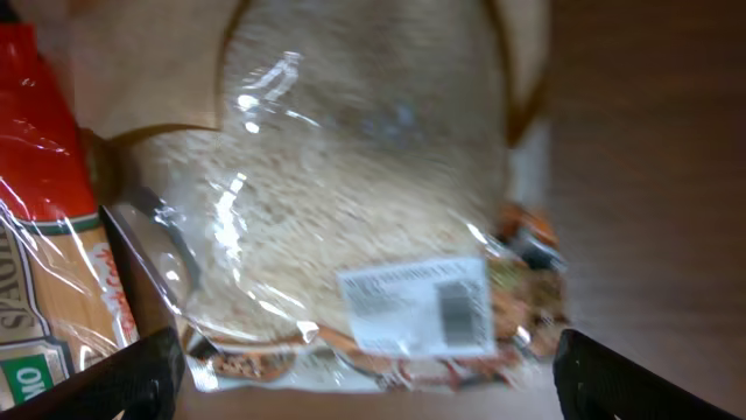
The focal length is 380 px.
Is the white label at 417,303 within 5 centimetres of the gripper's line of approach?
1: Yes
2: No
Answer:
1: Yes
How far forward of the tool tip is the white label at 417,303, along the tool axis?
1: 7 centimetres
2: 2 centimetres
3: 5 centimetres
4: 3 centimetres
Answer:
4: 3 centimetres
